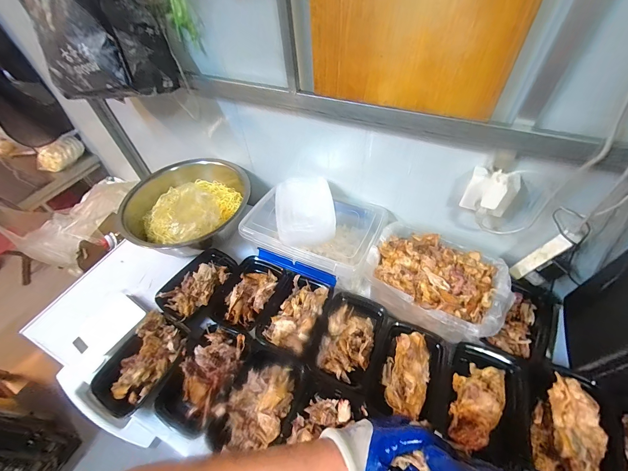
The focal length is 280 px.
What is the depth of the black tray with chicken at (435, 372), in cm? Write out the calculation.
Endpoints: (392, 318), (374, 417)
Real size: about 21.3 cm
Size in pixels = sqrt((392 - 374)^2 + (417 - 318)^2) = 101 px
Depth = focal length * real size / size in pixels = 280 * 21.3 / 101 = 59.0 cm
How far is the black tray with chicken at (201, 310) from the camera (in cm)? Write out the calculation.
Endpoints: (216, 249), (173, 318)
Real size: about 22.1 cm
Size in pixels = sqrt((216 - 173)^2 + (318 - 249)^2) = 81 px
Depth = focal length * real size / size in pixels = 280 * 22.1 / 81 = 76.4 cm
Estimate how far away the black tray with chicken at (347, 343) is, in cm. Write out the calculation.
Endpoints: (368, 299), (332, 387)
Real size: about 22.0 cm
Size in pixels = sqrt((368 - 332)^2 + (387 - 299)^2) = 95 px
Depth = focal length * real size / size in pixels = 280 * 22.0 / 95 = 64.8 cm
